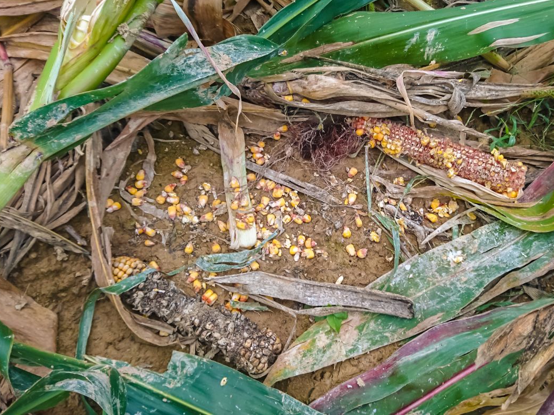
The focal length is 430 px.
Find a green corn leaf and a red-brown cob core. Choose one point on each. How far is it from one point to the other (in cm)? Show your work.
Green corn leaf: pixel (430, 293), depth ≈ 38.7 cm
Red-brown cob core: pixel (444, 155), depth ≈ 39.4 cm
Difference across the image ≈ 12.5 cm
Depth difference = 39.4 − 38.7 = 0.7 cm
Distance = √(difference across the image² + depth difference²) = √(12.5² + 0.7²) = 12.5 cm
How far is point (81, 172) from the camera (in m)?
0.372
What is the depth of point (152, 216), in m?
0.388
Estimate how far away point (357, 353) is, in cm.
37.7
